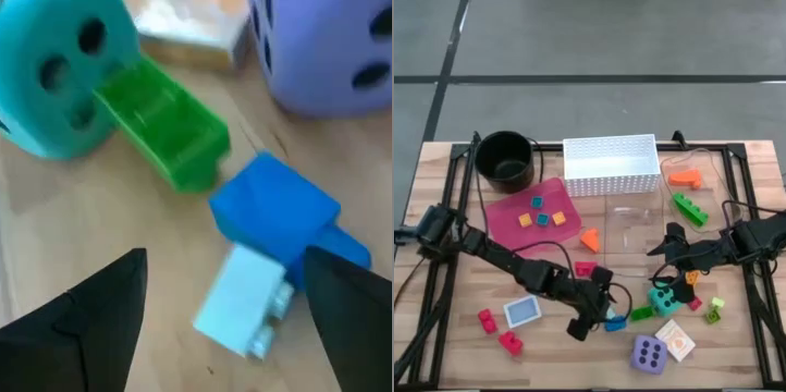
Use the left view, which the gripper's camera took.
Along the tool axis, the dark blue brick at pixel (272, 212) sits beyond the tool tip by 20mm.
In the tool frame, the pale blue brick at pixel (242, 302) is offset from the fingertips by 5mm to the right, 14mm down and 1mm back.
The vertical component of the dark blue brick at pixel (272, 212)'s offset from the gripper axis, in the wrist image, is 8mm up.
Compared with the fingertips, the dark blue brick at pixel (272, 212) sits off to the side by 17mm to the right.
